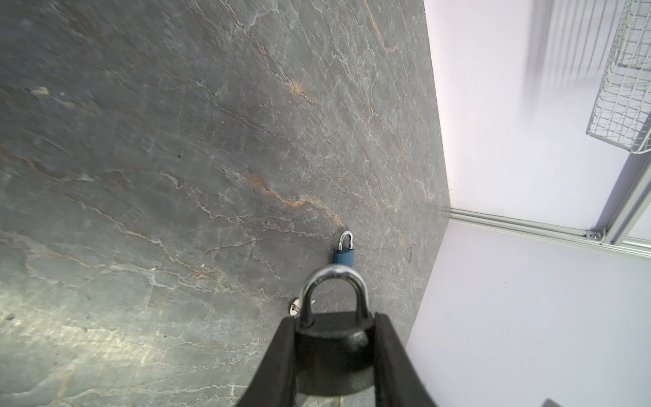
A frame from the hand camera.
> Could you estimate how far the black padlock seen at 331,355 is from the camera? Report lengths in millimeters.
84
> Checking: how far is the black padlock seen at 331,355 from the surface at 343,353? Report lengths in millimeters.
5
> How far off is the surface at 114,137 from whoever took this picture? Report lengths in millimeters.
141
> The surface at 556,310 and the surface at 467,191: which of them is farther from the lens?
surface at 467,191
